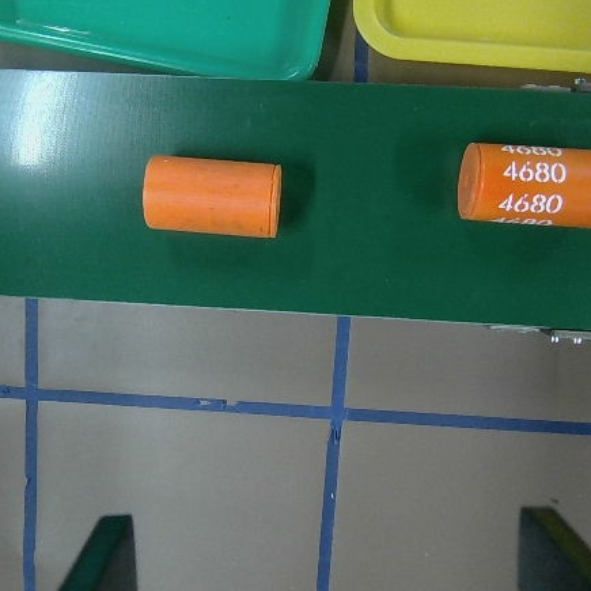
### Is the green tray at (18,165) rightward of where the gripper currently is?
no

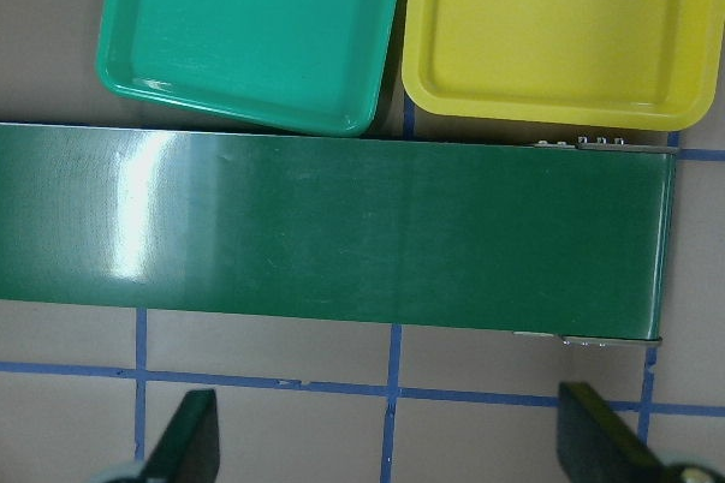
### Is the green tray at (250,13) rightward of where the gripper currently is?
no

